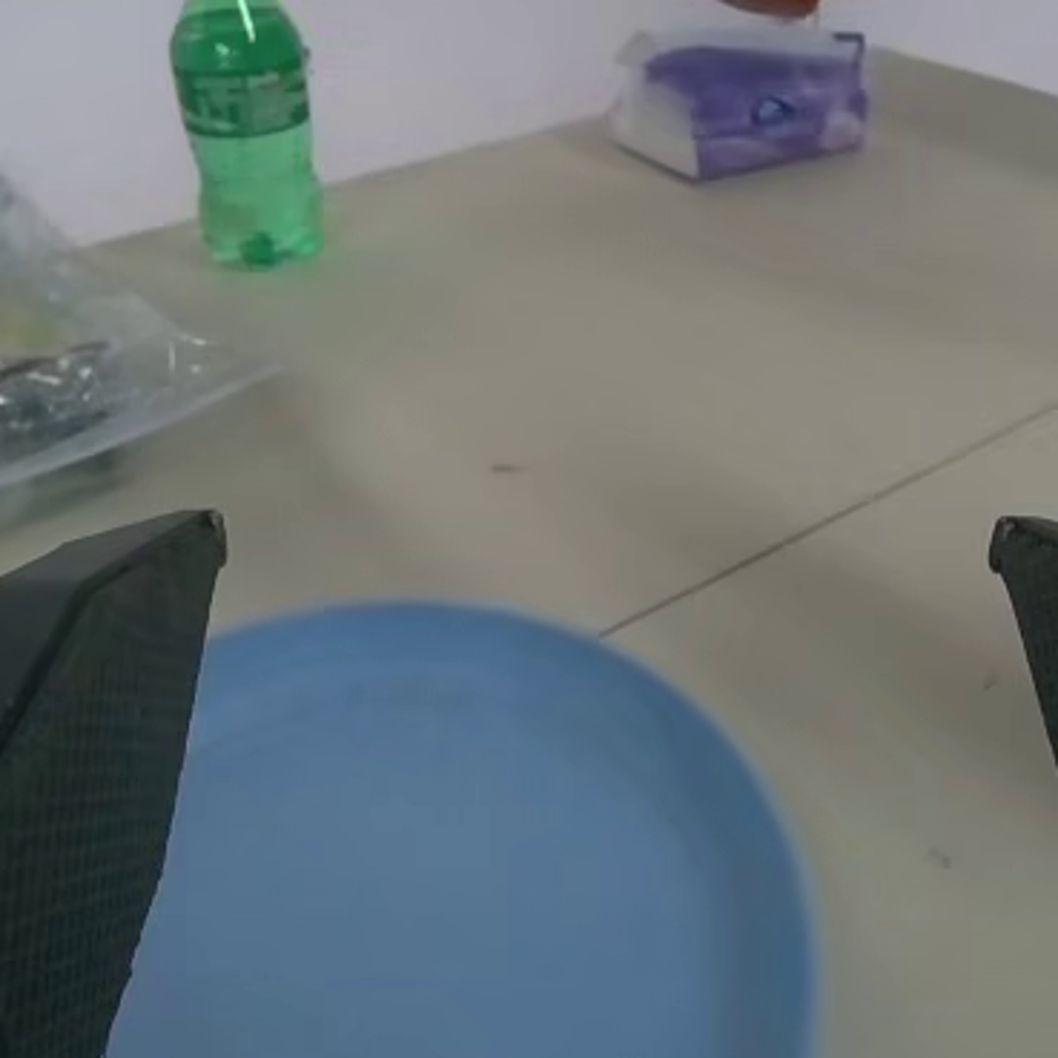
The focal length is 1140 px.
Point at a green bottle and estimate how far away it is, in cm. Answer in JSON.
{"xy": [236, 47], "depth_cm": 53.2}
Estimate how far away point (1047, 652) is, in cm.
9.4
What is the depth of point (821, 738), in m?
0.303
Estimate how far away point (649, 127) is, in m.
0.680
